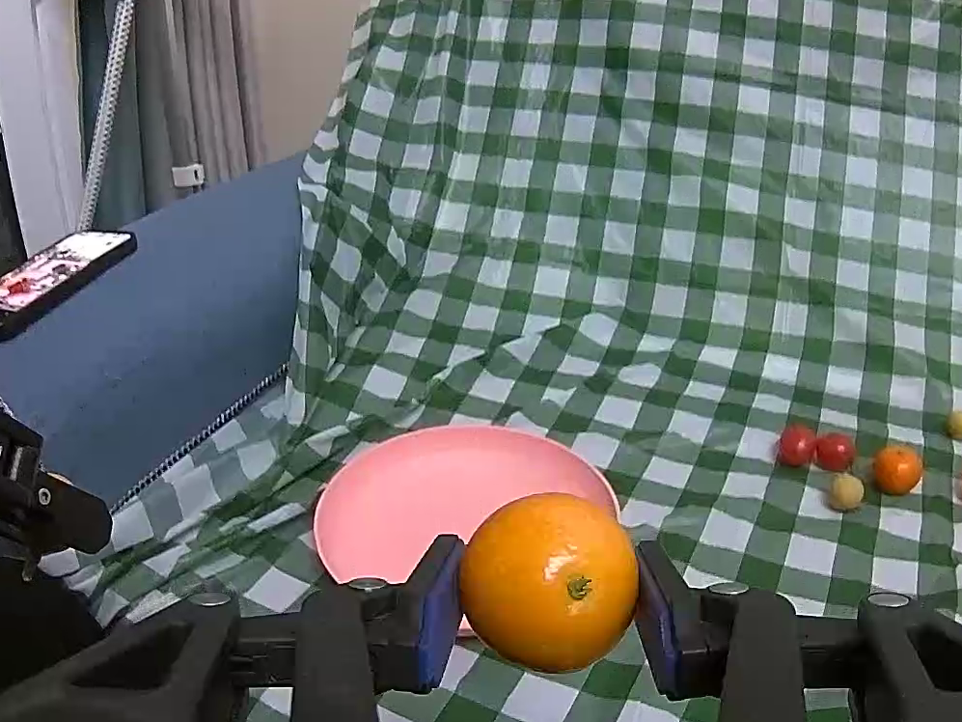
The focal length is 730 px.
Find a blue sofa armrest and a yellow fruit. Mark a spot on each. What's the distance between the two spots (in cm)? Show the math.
Blue sofa armrest: at (125, 373), depth ≈ 43.1 cm
Yellow fruit: at (549, 569), depth ≈ 12.1 cm
Gap in the image plane ≈ 29.1 cm
Depth gap = 43.1 - 12.1 = 31.0 cm
Distance = sqrt(gap in the image plane^2 + depth gap^2) = sqrt(29.1^2 + 31.0^2) = 42.5 cm
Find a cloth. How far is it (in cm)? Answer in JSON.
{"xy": [641, 194], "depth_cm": 73.7}
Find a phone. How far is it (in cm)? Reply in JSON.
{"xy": [24, 294], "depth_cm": 40.5}
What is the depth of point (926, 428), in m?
0.577
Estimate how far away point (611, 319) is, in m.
0.722
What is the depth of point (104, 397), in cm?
41.3
